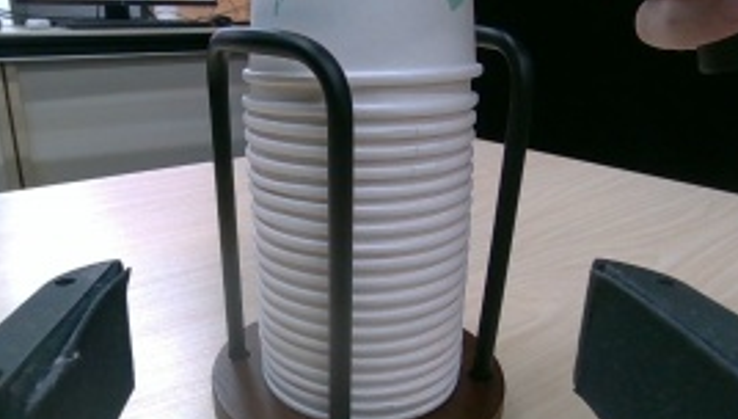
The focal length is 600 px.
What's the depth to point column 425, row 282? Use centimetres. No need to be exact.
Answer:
About 18 centimetres.
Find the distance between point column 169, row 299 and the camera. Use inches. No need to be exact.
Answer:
About 11 inches.
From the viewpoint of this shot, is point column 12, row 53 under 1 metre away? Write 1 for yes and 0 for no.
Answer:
0
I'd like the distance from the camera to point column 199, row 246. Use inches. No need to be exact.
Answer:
About 14 inches.
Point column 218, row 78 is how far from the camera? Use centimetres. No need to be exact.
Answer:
About 19 centimetres.
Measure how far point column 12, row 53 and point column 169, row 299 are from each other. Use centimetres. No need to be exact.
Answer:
About 133 centimetres.
